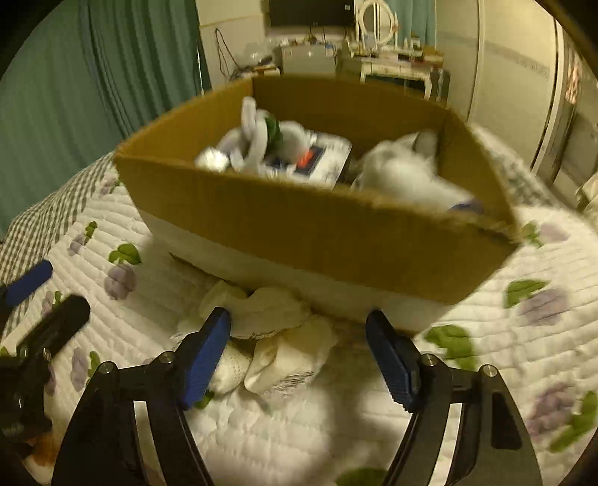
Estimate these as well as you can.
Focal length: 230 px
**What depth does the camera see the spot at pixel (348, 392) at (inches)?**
About 4.4 in.

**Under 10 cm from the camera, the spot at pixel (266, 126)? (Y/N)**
N

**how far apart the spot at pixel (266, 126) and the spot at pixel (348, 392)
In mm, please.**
Looks like 181 mm.

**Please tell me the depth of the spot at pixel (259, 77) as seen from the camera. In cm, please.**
I'd estimate 19.4 cm.

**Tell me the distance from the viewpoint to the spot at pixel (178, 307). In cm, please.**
Close to 15.9 cm.

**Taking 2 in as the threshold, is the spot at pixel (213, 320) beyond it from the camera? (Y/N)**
Y

